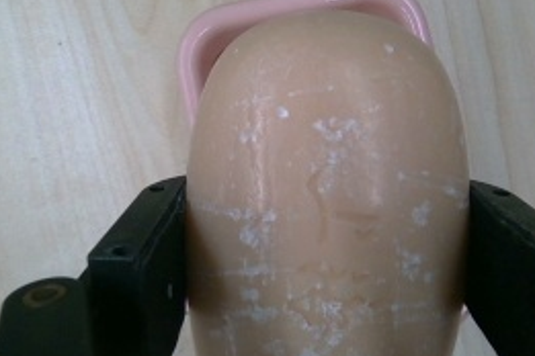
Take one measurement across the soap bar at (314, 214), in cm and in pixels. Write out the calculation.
True span ≈ 5.2 cm
Opposite edges: (187, 214), (466, 214)
Apparent span = 466 - 187 = 279 px
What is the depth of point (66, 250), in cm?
17.4
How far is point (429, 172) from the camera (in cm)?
7.7
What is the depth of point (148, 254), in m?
0.069
